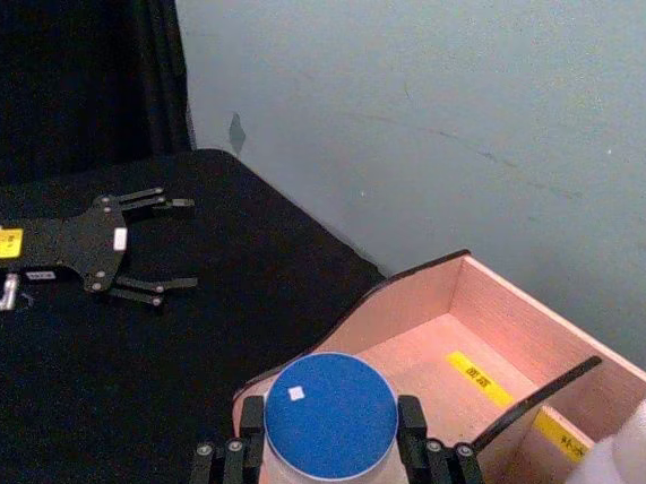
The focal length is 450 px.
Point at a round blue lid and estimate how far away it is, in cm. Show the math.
Position in the image: (329, 417)
Edge pixels: (264, 416), (397, 416)
Apparent span = 397 - 264 = 133 px
Physical span: about 4.6 cm
Depth = focal length * physical span / apparent span = 450 * 4.6 / 133 = 15.6 cm
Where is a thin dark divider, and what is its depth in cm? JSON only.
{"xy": [543, 391], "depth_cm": 22.9}
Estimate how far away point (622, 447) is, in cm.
15.7
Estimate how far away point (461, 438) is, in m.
0.26
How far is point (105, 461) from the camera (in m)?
0.33
